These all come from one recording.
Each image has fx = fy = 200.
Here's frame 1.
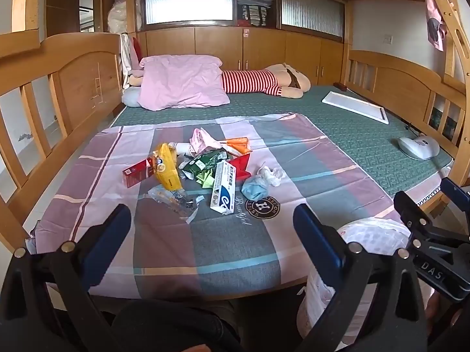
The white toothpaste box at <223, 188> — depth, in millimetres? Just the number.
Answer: 435
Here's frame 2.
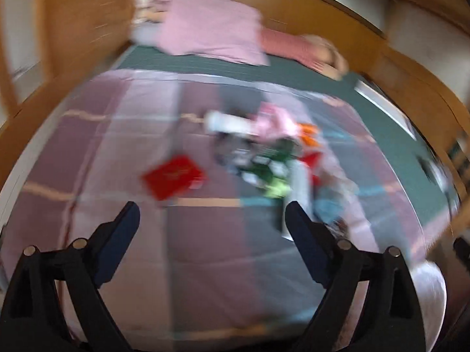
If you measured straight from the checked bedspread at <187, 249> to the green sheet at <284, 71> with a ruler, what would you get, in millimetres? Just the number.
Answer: 808
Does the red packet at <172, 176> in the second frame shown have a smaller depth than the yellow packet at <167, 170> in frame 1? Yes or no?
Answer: yes
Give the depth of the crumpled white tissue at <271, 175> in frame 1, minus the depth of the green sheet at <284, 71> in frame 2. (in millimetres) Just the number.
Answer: -307
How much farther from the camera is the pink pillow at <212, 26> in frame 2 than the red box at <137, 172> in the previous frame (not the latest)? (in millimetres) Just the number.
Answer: 241
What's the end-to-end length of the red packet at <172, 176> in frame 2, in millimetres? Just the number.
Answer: 84
